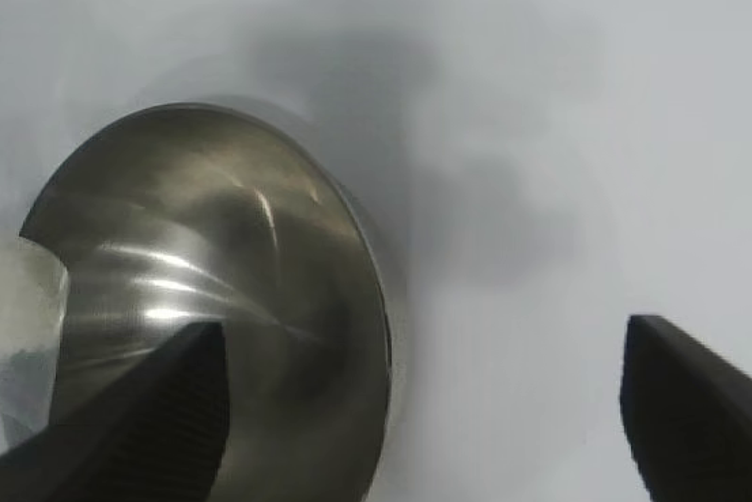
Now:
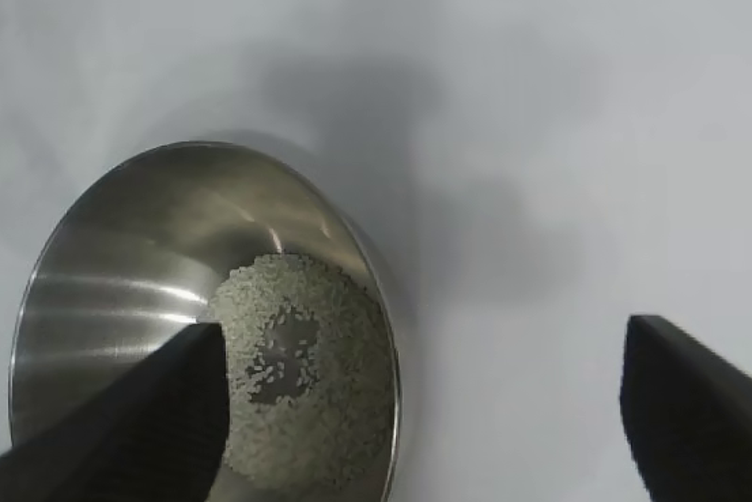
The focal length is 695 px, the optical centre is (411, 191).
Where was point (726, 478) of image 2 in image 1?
on the gripper
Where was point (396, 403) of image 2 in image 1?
[388, 372]
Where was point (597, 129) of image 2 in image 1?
[595, 96]
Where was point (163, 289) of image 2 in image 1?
[152, 255]
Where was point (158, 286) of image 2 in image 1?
[147, 252]
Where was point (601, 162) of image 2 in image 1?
[599, 130]
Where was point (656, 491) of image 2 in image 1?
on the gripper
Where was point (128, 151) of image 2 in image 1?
[115, 114]
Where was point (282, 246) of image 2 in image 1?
[271, 213]
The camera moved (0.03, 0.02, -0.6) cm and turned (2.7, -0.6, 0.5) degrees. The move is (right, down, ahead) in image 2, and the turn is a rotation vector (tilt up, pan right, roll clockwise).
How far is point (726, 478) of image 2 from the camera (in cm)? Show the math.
Match in image 1: it moves with the camera, so can't triangulate
Depth ≈ 8.6 cm
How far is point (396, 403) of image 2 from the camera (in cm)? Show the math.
Match in image 1: (388, 372)
Lens distortion: small
Without the rotation = (388, 372) rotated by (-2.7, 0.6, -0.5) degrees = (397, 408)
Shift in y = 408 - 403 = 5 px, too small to triangulate
Depth ≈ 25.0 cm
